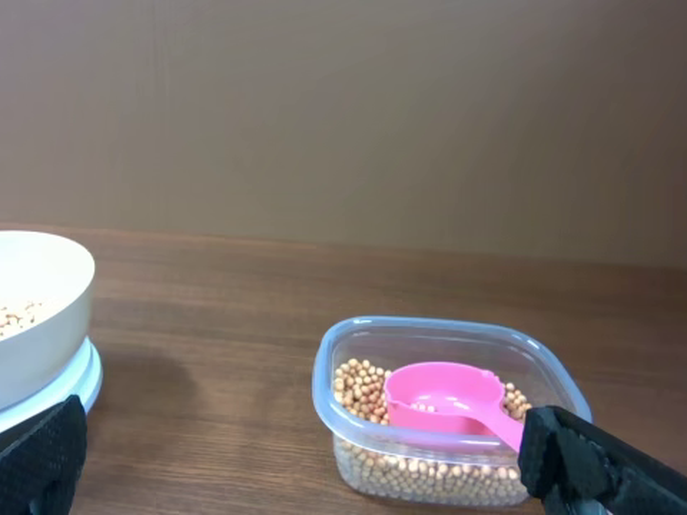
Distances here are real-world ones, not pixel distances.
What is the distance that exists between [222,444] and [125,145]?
1.389 ft

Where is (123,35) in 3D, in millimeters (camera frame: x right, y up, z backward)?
(-255, 259, -518)

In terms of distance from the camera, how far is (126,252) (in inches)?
21.96

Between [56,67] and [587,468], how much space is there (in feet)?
2.133

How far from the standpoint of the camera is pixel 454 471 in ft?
0.828

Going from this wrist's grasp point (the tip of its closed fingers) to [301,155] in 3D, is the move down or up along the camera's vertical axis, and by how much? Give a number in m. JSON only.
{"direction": "up", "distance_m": 0.164}

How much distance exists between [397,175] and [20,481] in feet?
1.830

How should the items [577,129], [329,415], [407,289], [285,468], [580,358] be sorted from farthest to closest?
1. [577,129]
2. [407,289]
3. [580,358]
4. [285,468]
5. [329,415]

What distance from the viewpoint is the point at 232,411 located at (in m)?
0.342

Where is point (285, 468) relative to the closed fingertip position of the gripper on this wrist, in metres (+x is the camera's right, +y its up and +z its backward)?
(-0.032, -0.104, -0.209)

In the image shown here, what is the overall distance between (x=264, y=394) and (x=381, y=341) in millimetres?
104

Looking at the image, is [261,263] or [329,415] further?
[261,263]

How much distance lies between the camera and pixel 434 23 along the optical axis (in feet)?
1.715

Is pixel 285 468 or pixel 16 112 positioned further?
pixel 16 112

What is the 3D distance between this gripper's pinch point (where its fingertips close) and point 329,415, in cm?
17.0

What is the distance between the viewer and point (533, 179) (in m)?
0.603

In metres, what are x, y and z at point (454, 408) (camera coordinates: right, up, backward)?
(0.074, -0.102, -0.319)

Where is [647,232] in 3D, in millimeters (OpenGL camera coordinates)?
(401, 33, -637)

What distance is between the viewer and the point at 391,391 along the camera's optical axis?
0.308 m

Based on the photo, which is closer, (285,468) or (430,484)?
(430,484)

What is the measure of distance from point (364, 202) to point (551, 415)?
530 mm

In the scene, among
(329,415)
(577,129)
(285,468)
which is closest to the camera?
(329,415)

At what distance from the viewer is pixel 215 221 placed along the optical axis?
0.619 metres

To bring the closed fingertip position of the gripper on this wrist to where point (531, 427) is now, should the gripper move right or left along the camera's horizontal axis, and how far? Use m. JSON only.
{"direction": "right", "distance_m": 0.046}

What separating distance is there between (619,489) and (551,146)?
0.582m

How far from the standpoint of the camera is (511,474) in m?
0.255

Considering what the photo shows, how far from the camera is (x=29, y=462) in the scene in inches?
2.84
